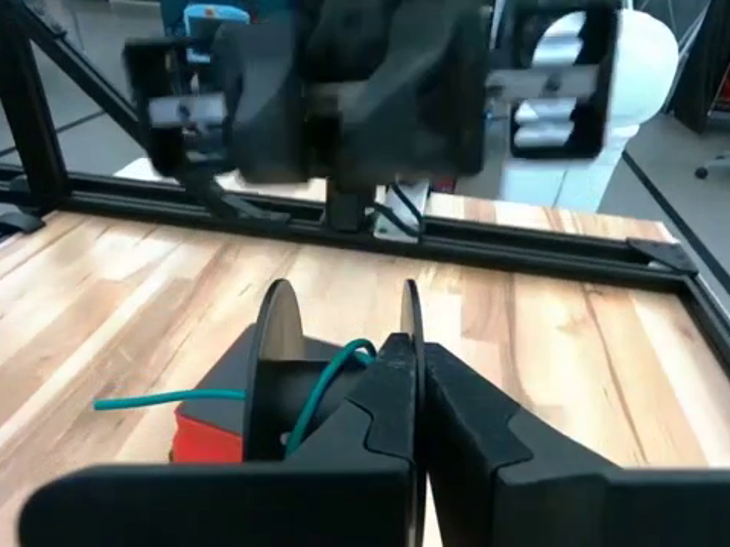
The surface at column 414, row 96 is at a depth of 0.146 m.
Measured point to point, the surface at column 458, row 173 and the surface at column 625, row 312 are 0.390 m apart.
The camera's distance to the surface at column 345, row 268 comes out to 0.522 m.
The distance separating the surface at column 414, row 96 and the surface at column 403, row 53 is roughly 0.020 m.
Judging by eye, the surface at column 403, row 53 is 0.156 m from the camera.
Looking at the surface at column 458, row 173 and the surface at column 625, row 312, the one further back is the surface at column 625, row 312.
